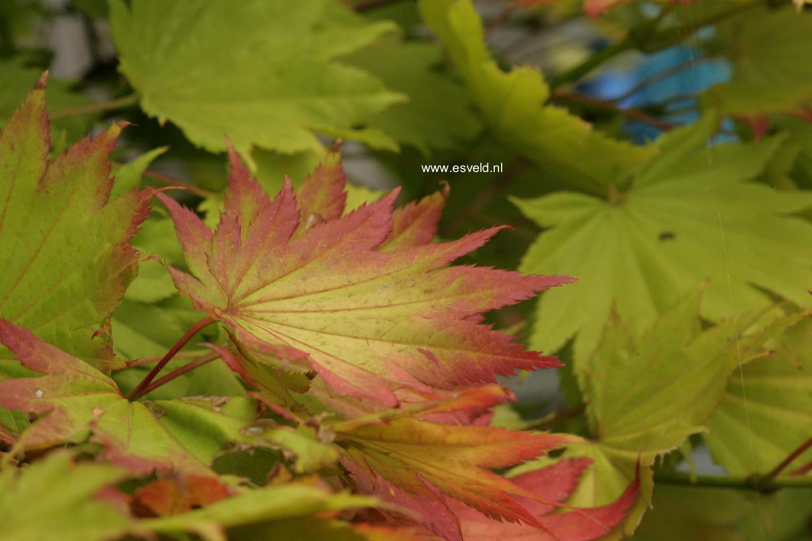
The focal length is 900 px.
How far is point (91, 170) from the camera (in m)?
0.169
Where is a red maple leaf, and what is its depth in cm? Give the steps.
Location: (353, 290)
Endpoints: (158, 195), (558, 364)
Span in the image = √((558 - 158)² + (364 - 195)²) = 434 px
True span ≈ 8.0 cm
Distance from the camera = focal length · true span / span in the image = 900 · 8.0 / 434 = 16.6 cm
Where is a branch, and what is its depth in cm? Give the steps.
Location: (611, 108)
Endpoints: (553, 93), (673, 126)
Span in the image = √((673 - 553)² + (126 - 93)²) = 124 px
True span ≈ 3.6 cm
Distance from the camera = focal length · true span / span in the image = 900 · 3.6 / 124 = 26.1 cm
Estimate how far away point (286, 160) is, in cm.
23.5
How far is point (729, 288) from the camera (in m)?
0.226
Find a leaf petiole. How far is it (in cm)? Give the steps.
Location: (178, 373)
Endpoints: (130, 398), (218, 353)
Span in the image = √((218 - 130)² + (398 - 353)²) = 99 px
True span ≈ 1.8 cm
Distance from the camera = focal length · true span / span in the image = 900 · 1.8 / 99 = 16.4 cm
